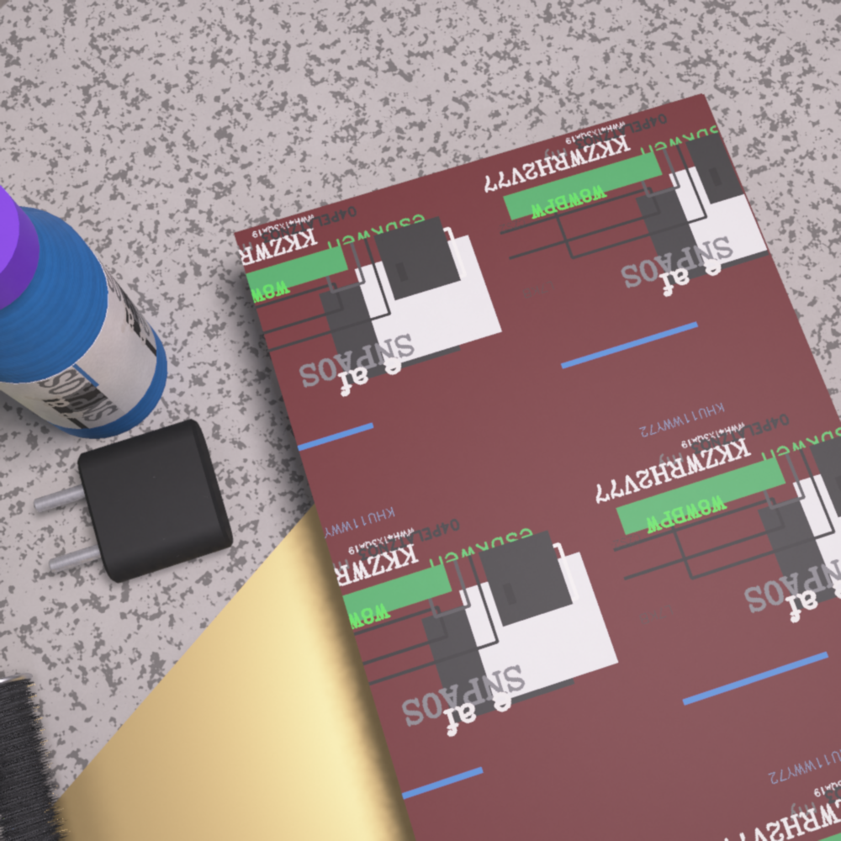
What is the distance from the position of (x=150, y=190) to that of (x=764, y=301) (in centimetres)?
19.8

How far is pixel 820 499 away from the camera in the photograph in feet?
1.008

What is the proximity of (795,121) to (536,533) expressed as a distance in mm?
172

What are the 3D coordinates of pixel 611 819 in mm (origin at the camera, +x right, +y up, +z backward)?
(50, -104, -289)

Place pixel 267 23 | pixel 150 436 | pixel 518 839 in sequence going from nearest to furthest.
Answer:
1. pixel 518 839
2. pixel 150 436
3. pixel 267 23

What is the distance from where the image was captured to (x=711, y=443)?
1.020ft

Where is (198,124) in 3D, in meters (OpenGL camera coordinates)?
(-0.074, 0.099, -0.371)

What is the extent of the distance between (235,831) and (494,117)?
0.238 m

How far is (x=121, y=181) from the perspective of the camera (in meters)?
0.367

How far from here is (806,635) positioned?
0.981 feet

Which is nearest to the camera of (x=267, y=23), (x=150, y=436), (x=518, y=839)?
(x=518, y=839)

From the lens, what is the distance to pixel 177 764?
1.063 ft

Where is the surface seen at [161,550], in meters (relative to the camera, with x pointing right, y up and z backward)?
(-0.075, -0.038, -0.323)

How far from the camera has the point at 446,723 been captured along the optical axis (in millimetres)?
294

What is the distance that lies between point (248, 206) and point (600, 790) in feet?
0.687

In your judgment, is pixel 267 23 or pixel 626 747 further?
pixel 267 23

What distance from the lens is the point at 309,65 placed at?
0.376m

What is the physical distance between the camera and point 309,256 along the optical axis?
324mm

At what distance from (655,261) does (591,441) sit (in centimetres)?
5.7

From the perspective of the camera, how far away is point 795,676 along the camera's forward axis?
0.296 metres

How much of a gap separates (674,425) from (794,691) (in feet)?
0.256

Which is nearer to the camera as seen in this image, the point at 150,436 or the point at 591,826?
the point at 591,826
